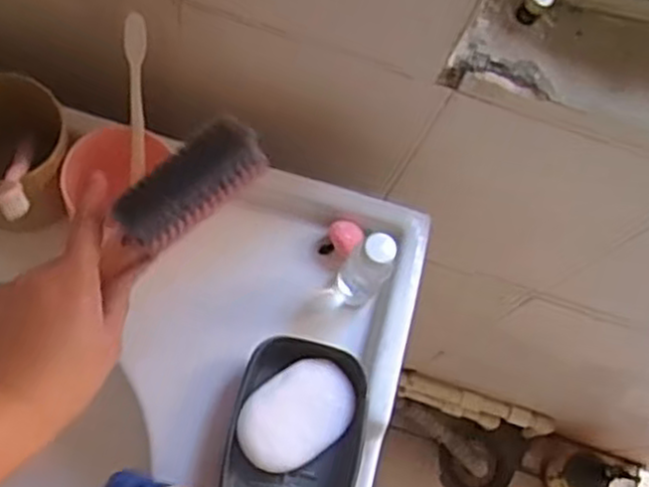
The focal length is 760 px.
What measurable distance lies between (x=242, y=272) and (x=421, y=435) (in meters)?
0.836

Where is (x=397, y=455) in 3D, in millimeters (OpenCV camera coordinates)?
(124, 363, 1307)

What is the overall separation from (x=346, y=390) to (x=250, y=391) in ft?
0.222

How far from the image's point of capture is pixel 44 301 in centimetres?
40.1

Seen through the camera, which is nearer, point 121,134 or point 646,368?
point 121,134

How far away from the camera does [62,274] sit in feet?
1.336

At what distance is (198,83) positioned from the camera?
0.599 m

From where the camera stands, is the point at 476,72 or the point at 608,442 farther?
the point at 608,442

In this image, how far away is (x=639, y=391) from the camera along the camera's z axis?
131.4cm

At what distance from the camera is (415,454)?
1.314 m

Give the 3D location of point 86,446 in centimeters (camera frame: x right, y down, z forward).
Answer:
(-20.7, 17.7, 65.1)

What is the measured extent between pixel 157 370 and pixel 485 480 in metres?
0.936

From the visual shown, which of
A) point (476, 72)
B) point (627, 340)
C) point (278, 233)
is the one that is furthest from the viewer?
point (627, 340)

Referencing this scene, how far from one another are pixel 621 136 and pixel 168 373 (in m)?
0.358

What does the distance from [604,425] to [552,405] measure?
0.364ft

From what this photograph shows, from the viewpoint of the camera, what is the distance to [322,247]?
0.589 metres

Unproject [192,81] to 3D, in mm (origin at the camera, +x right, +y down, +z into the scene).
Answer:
(-105, -129, 597)

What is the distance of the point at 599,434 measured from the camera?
1335 mm

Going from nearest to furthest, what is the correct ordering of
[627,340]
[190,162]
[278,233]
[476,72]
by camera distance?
1. [190,162]
2. [476,72]
3. [278,233]
4. [627,340]

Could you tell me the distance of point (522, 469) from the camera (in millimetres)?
1343

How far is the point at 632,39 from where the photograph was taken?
53.6cm

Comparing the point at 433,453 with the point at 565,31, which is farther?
the point at 433,453
